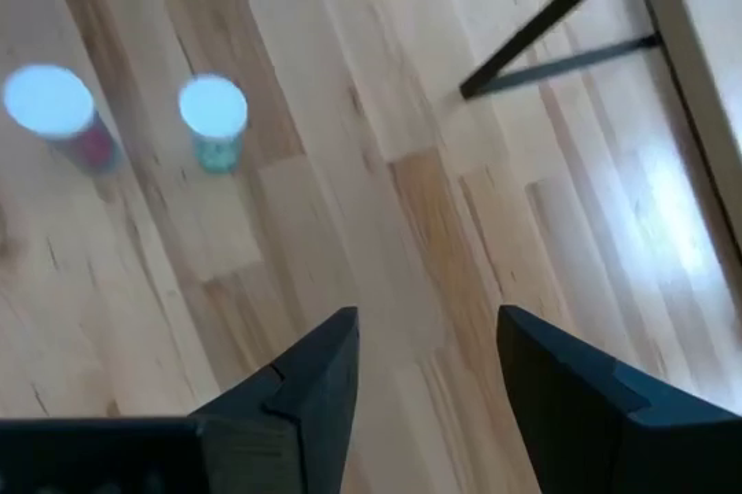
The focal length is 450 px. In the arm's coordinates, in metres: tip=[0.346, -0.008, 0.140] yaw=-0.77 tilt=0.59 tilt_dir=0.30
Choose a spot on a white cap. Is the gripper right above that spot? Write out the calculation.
White cap: pixel (47, 96)
Going straight down, the gripper lands at: (330, 318)
Error right in the picture ≈ -0.120 m
Error up in the picture ≈ 0.080 m
Picture right, in the arm's axes = (cos(yaw), sin(yaw)) = (cos(-0.77), sin(-0.77)) = (0.718, -0.696)
Picture up, in the arm's axes = (-sin(yaw), cos(yaw)) = (0.696, 0.718)
Move = error right · picture right + error up · picture up = -0.120 · (0.718, -0.696) + 0.080 · (0.696, 0.718) = (-0.030, 0.141) m
Target = tip + move = (0.346, -0.008) + (-0.030, 0.141) = (0.316, 0.133) m
Distance to move = √((-0.030)² + 0.141²) = 0.144 m
Lined up (within 0.02 m)? 0.144 ≥ 0.02, so no
